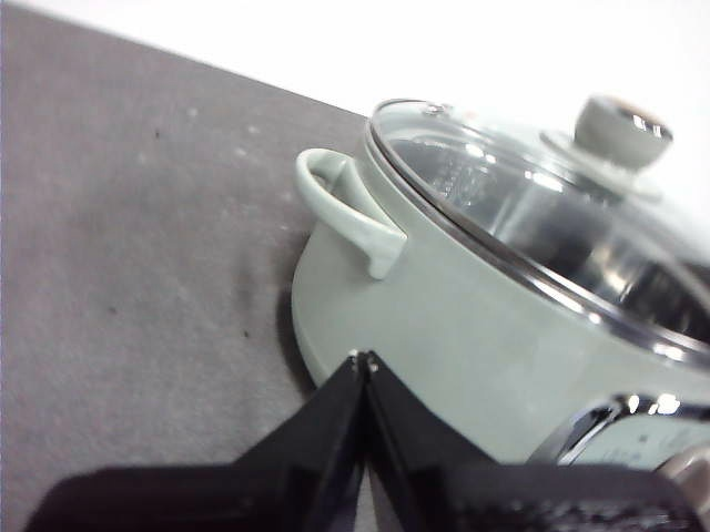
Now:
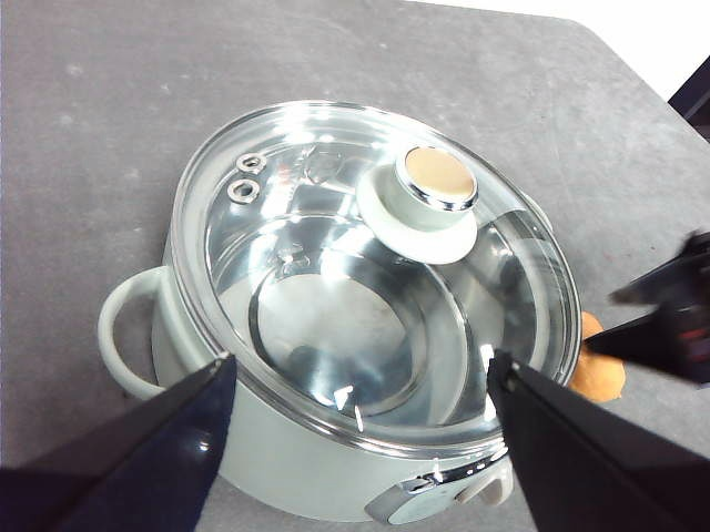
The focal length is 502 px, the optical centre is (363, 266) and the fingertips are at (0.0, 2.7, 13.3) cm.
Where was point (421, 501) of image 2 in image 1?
[611, 446]
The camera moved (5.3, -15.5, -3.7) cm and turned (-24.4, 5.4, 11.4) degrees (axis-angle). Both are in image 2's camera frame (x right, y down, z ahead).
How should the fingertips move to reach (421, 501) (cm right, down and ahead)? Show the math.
Same point in image 1: (611, 446)
Lens distortion: small
Corrected for the turn = (611, 446) rotated by (24.4, -5.4, -11.4) degrees = (554, 180)
Shift in y = 180 - 501 = -321 px
Pixels from centre = 180 - 266 = -86 px
Depth = (focal length · move down - pixels from centre · move ahead) / shift = (502 · (-15.5) - (-86) · (-3.7)) / (-321) = (-7781 - 318.2) / (-321) = -8099.2 / (-321) = 25.2 cm
Right of the camera = (x - centre x) · depth / focal length = (421 - 363) · 25.2 / 502 = 2.9 cm
Down from the camera = (y - centre y) · depth / focal length = (501 - 266) · 25.2 / 502 = 11.8 cm
From the fingertips = (right, down, depth) - fingertips = (2.9, 11.8, 25.2) - (0.0, 2.7, 13.3) = (2.9, 9.1, 11.9) cm
Would closing now pinch that exact spot? no
